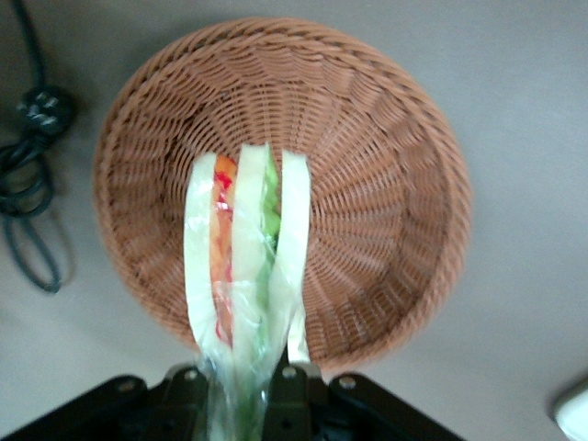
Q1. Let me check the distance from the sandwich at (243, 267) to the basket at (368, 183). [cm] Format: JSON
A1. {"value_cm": 18.6}

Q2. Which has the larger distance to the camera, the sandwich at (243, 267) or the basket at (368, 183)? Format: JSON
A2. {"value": "basket"}

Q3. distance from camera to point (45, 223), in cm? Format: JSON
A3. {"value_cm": 36.6}

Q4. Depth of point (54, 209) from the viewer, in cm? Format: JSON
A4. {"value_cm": 35.8}

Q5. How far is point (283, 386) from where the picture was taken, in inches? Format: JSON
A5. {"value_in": 4.3}

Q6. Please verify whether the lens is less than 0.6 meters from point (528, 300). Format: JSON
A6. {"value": true}

